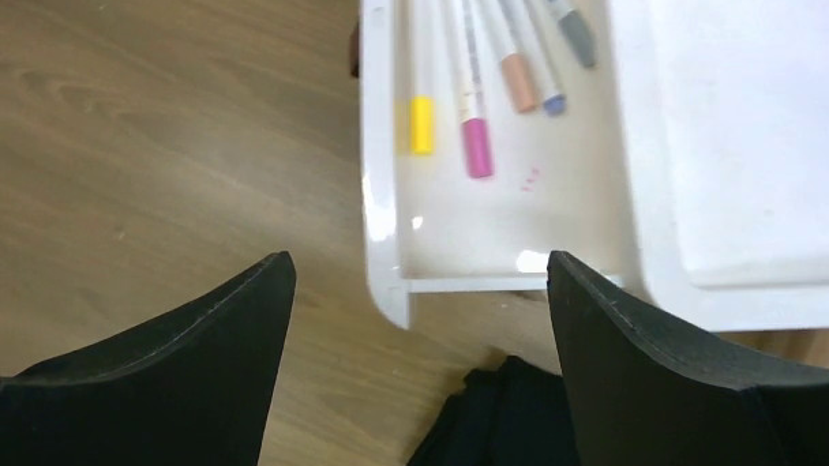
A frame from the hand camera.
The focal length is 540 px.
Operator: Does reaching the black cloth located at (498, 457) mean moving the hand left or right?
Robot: Right
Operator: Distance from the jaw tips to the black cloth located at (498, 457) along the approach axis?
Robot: Around 1.7 cm
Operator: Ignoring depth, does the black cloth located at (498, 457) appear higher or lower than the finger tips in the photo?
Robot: Lower
